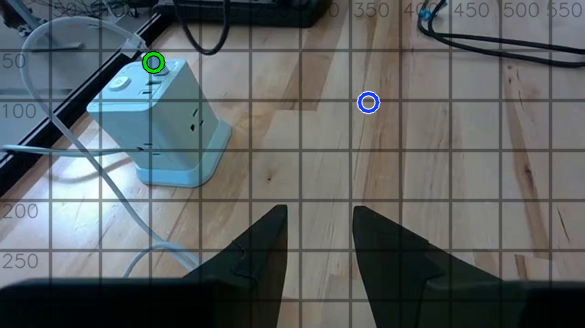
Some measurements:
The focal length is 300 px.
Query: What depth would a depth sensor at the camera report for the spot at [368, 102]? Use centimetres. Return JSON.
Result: {"answer_cm": 29.7}
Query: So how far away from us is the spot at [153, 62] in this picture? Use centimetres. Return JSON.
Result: {"answer_cm": 22.8}
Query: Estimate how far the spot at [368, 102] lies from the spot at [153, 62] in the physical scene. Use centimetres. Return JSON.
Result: {"answer_cm": 19.6}
